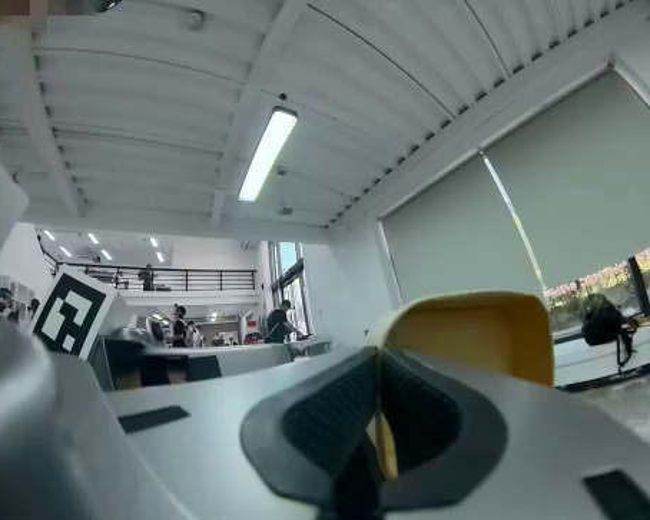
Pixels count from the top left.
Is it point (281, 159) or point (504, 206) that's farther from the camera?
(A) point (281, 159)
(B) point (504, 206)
(A) point (281, 159)
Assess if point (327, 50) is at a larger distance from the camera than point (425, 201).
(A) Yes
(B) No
(B) No
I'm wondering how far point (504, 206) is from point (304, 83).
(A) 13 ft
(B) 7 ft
(B) 7 ft
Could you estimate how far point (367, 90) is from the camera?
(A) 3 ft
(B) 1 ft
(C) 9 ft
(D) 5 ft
(D) 5 ft
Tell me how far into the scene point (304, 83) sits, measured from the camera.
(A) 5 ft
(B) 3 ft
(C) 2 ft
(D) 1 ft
(A) 5 ft
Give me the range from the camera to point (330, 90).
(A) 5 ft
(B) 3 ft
(A) 5 ft
